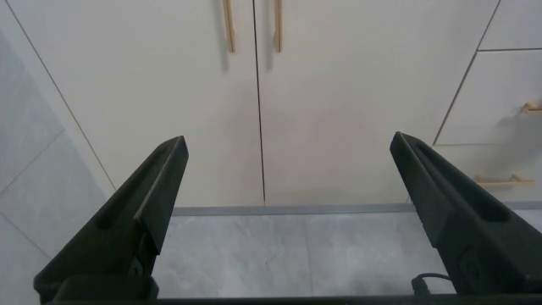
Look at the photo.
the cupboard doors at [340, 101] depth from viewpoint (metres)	0.554
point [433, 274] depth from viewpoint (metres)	0.715
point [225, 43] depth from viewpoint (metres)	0.479
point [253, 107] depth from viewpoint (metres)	0.564
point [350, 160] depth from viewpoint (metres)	0.660
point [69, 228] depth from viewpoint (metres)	0.613
